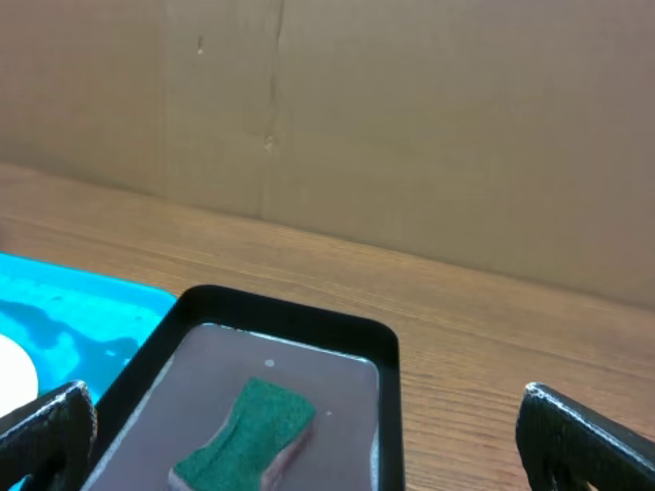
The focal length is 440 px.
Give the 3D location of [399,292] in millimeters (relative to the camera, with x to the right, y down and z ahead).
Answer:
(84, 56, 530)

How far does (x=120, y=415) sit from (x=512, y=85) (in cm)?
51.6

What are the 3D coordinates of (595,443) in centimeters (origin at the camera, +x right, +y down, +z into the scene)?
(4.3, 3.2, 7.3)

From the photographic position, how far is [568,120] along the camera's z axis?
527 mm

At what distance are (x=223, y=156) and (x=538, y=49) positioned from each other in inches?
16.09

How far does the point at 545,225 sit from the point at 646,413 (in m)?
0.249

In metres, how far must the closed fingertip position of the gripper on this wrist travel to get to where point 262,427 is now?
0.202

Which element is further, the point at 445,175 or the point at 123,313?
the point at 445,175

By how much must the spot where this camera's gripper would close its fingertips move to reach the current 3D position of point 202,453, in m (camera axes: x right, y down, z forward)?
(-0.067, 0.087, 0.158)

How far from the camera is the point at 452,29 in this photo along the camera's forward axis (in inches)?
19.90

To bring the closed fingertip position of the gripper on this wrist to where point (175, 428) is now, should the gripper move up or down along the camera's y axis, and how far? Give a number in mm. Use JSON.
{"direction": "down", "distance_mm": 90}

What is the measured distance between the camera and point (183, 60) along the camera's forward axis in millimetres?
567

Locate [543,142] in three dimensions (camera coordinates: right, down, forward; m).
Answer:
(0.258, -0.123, 0.541)

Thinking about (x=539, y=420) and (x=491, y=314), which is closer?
(x=539, y=420)

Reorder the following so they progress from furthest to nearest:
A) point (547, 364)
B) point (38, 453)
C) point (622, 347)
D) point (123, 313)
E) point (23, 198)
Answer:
point (23, 198), point (622, 347), point (547, 364), point (123, 313), point (38, 453)

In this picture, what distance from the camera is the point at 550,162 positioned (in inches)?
21.65

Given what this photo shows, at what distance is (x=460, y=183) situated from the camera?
22.79 inches

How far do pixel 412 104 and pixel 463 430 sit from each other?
37.3 cm

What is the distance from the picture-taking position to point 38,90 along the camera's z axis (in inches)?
24.74

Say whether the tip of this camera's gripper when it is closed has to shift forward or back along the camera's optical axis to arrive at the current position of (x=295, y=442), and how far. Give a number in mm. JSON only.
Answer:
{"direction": "forward", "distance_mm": 187}

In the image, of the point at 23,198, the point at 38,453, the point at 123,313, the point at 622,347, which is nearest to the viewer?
the point at 38,453

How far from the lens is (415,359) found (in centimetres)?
41.8

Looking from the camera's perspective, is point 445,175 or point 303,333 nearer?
point 303,333

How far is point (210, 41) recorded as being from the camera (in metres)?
0.552

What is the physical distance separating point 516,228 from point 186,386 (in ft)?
1.508

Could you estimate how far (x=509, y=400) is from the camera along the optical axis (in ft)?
1.284

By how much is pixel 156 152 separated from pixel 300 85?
9.33 inches
